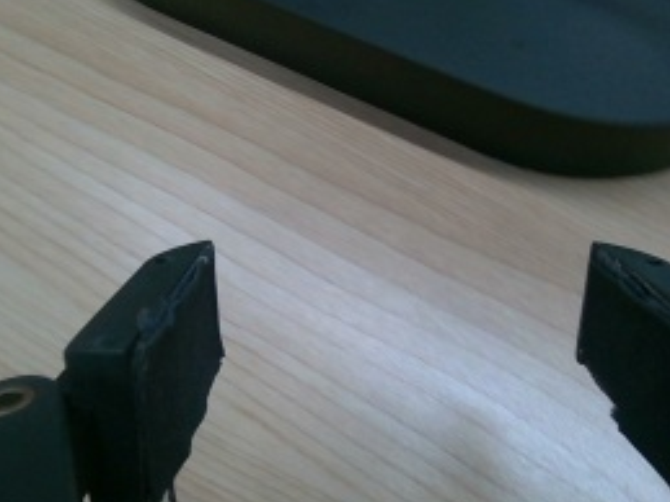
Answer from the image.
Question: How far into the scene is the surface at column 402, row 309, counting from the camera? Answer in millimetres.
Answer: 167

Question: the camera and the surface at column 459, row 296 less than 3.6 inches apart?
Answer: no

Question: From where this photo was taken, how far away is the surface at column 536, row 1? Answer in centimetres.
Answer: 21.6

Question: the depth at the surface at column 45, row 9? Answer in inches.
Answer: 9.1

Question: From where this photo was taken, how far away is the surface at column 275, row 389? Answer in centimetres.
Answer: 15.9

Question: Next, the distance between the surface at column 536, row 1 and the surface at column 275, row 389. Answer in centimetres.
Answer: 17.7

